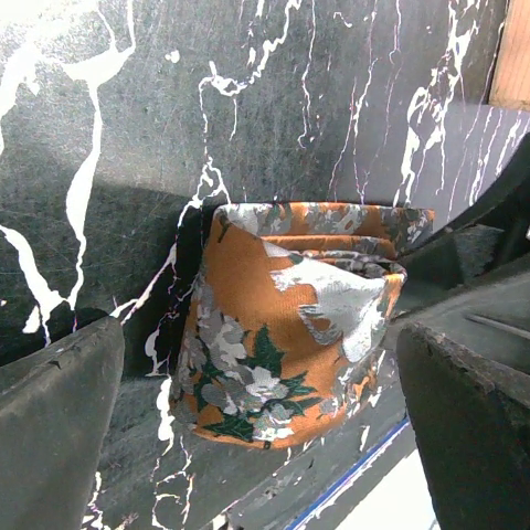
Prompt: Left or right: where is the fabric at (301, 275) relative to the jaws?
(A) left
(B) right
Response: (B) right

